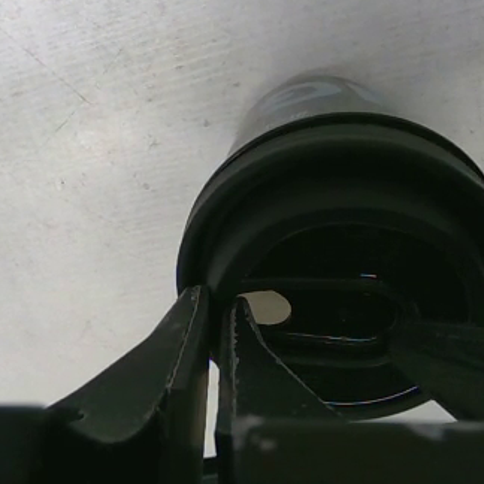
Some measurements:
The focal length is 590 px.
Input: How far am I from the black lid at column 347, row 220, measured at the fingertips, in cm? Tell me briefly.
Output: 4.1 centimetres from the fingertips.
